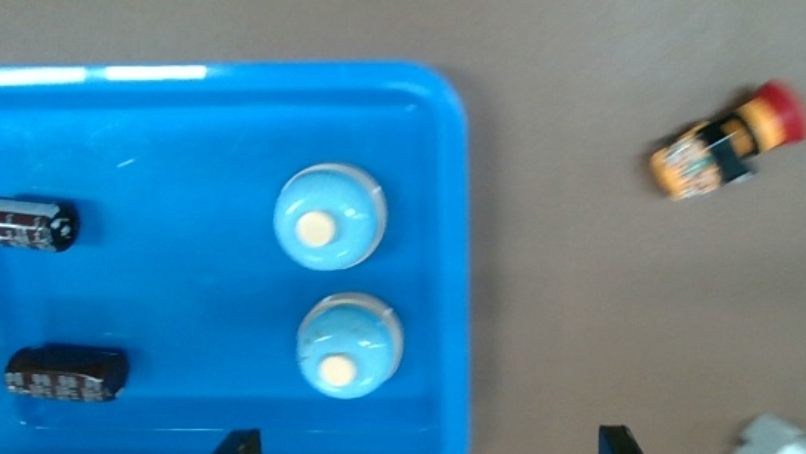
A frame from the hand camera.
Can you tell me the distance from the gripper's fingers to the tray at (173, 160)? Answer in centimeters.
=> approx 26.6 cm
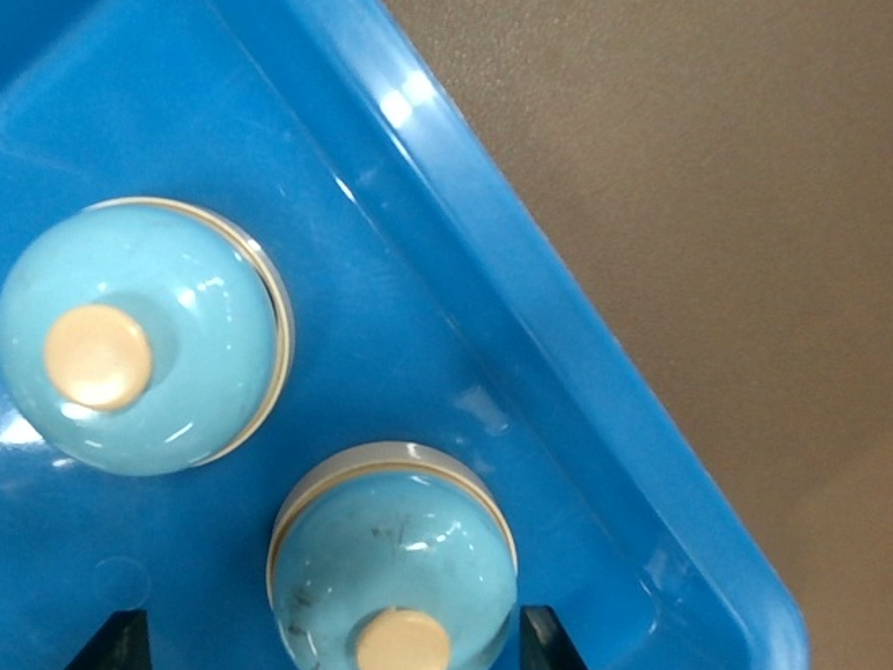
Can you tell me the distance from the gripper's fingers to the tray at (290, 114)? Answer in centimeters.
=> approx 12.6 cm
